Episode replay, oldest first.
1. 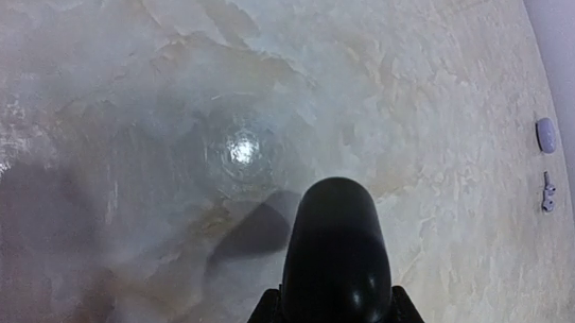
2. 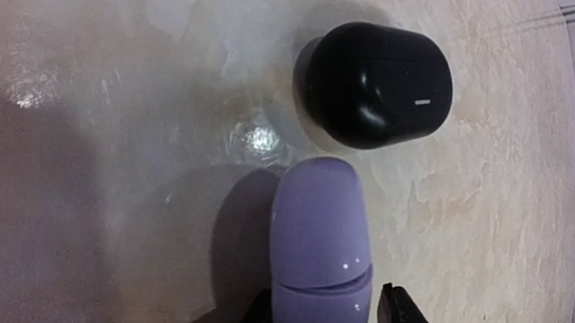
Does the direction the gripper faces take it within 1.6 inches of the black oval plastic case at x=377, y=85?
No.
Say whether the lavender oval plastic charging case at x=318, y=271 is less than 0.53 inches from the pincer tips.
No.
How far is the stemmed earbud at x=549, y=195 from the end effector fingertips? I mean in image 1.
17.2 inches.
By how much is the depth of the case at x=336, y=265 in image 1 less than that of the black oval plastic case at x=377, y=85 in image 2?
1.2 inches.
